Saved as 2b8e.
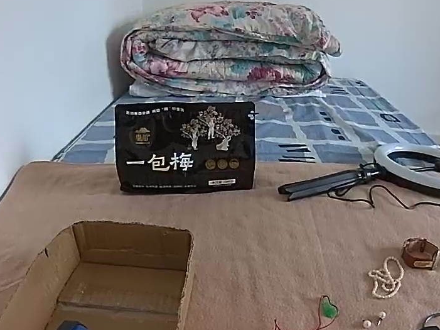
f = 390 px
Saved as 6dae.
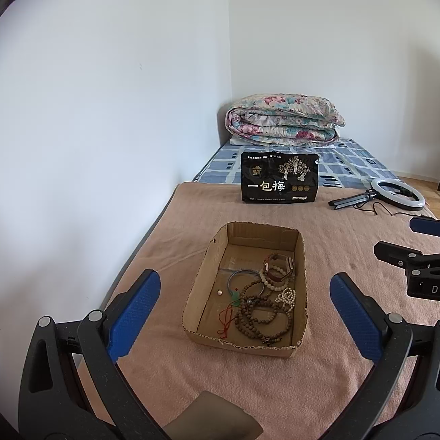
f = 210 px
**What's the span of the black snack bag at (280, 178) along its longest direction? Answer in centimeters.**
23.8 centimeters

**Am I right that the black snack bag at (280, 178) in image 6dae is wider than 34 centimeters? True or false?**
false

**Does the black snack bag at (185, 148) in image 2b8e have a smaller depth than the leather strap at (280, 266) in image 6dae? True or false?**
false

